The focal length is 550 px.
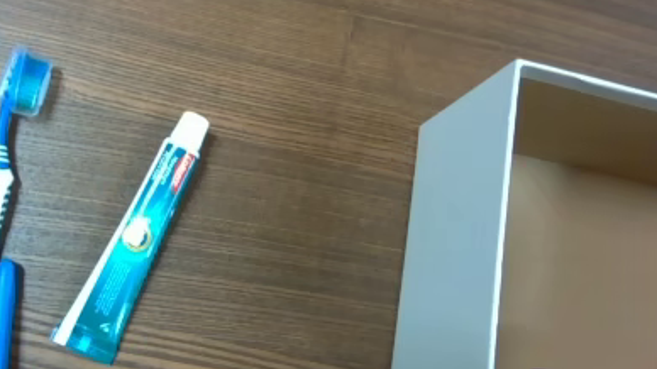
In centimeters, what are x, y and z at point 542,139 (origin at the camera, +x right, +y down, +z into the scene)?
(12.7, -2.7, 35.0)

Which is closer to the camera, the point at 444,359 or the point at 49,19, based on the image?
the point at 444,359

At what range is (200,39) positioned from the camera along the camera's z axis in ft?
1.099

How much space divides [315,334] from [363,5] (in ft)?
0.701

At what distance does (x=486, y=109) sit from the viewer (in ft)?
0.928

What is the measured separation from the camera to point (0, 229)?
27.6 centimetres

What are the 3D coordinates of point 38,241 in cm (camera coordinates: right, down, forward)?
(-15.9, 3.1, 28.2)

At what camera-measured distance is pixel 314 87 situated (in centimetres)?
34.9

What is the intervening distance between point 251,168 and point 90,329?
0.128 metres

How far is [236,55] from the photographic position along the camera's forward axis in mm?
339

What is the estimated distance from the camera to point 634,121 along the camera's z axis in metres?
0.310

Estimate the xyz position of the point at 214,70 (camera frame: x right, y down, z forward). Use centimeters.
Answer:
(-7.1, -7.0, 33.3)

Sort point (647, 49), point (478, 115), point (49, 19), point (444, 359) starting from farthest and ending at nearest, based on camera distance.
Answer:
point (647, 49) > point (49, 19) > point (478, 115) > point (444, 359)

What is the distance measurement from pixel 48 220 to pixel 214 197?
0.093 meters

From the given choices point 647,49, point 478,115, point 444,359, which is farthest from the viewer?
point 647,49

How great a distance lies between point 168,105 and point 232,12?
7.5 cm

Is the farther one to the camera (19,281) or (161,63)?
(161,63)

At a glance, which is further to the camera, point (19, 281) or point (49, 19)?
point (49, 19)

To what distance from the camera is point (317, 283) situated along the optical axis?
1.056 feet

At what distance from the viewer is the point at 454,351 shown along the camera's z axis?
10.20 inches

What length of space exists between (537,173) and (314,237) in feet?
0.518

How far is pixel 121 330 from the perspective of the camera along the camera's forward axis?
0.918 ft
